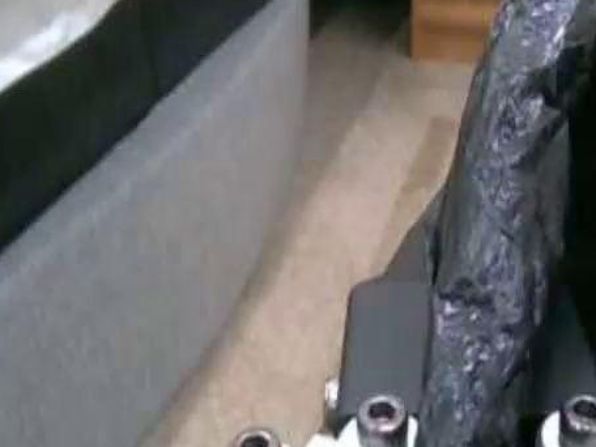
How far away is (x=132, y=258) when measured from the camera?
525 millimetres

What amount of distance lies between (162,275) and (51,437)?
0.14 metres

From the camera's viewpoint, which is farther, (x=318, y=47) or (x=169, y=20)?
(x=318, y=47)

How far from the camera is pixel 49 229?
0.45 m

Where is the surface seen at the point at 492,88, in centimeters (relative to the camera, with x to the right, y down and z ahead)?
(3.4, -1.8, 10.8)

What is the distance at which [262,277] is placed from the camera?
73.0 centimetres

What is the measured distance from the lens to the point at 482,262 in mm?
99

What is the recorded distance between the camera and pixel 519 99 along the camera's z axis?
4.11 inches

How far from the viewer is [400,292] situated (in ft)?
0.41

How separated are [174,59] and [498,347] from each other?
52.8cm

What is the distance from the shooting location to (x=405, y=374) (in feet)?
0.35

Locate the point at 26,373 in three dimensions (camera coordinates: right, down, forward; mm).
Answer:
(-173, 74, 442)

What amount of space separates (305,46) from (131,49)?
449mm

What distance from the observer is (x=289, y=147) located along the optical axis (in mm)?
839

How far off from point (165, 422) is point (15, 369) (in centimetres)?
17.4

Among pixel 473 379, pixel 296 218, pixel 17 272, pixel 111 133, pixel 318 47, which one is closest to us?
pixel 473 379

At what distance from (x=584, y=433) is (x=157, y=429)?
0.53 meters

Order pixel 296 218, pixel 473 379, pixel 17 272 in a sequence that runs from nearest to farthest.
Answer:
pixel 473 379 → pixel 17 272 → pixel 296 218

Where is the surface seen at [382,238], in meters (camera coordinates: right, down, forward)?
(0.103, 0.014, 0.766)

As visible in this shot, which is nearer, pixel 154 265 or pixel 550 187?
pixel 550 187

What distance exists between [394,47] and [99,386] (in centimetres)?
86.9

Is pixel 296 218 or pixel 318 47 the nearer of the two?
pixel 296 218

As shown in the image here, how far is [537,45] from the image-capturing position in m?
0.11
